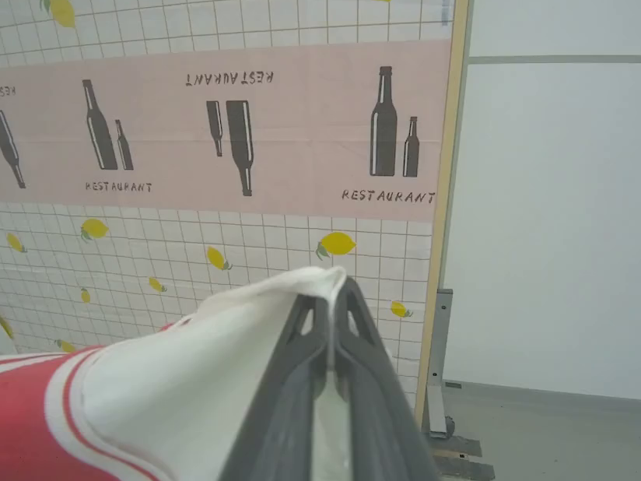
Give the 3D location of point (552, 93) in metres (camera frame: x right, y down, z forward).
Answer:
(0.464, -0.292, 0.764)

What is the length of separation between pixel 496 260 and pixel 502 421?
0.45 m

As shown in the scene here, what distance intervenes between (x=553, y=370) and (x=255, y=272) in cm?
81.7

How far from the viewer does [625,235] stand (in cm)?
83.3

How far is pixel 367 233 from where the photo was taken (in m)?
0.77

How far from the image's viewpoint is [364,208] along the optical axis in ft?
2.45

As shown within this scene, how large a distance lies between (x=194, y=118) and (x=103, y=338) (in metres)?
0.70

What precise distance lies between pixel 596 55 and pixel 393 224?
0.50m

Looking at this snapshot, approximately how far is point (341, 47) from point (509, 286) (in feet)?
2.21

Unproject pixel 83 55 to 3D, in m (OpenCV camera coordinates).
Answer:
(-0.466, -0.365, 0.751)

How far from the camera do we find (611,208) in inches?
32.27

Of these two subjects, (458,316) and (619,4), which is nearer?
(619,4)

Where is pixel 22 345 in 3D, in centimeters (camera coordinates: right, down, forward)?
(-93.9, 33.0, 117.9)

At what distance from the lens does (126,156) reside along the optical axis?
0.82 meters

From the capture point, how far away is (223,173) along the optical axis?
2.581ft

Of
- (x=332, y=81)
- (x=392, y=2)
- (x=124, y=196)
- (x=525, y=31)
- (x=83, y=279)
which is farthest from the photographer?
(x=83, y=279)

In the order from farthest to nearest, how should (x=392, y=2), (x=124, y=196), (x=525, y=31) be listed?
1. (x=124, y=196)
2. (x=525, y=31)
3. (x=392, y=2)

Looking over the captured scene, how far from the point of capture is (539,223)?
865mm

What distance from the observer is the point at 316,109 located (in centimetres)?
69.8

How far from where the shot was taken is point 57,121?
82.3 centimetres

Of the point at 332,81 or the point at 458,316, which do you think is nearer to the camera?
the point at 332,81

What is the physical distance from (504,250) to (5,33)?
1179mm
